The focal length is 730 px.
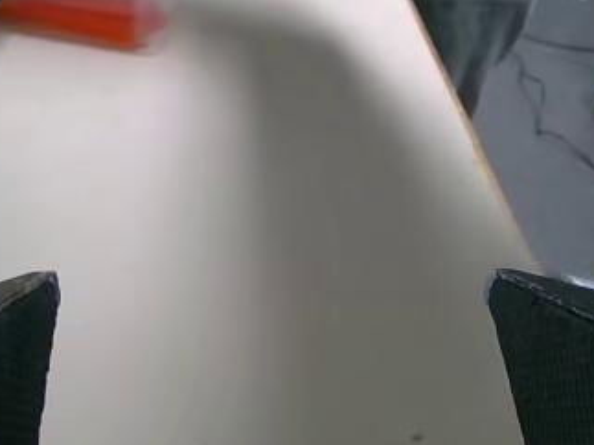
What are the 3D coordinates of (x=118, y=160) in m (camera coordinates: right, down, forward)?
(-0.074, -0.025, 0.295)

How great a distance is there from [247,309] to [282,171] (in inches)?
3.30

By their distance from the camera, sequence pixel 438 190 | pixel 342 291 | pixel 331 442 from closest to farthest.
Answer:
pixel 331 442 → pixel 342 291 → pixel 438 190

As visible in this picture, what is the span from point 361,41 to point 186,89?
121 millimetres

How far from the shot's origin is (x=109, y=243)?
255mm

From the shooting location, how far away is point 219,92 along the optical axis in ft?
1.151

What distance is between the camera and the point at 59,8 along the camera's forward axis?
0.369 meters

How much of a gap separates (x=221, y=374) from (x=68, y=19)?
9.30 inches

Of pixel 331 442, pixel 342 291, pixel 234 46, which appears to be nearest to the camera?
pixel 331 442

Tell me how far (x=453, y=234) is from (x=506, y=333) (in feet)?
0.642

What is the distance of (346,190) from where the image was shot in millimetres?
303

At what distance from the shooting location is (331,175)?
310mm

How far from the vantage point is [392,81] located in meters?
0.386

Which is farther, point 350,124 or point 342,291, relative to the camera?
point 350,124

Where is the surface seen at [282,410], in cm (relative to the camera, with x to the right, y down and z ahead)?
(-0.5, 5.5, 21.2)

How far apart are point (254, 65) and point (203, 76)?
3.1 centimetres

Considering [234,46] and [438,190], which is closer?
[438,190]

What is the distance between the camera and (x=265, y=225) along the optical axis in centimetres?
27.7

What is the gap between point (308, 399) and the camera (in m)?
0.217

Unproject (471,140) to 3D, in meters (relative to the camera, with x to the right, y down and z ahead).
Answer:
(0.080, -0.038, 0.352)

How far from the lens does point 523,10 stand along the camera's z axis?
0.780 metres

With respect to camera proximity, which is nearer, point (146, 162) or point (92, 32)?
point (146, 162)

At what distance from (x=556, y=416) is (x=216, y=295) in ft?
0.549
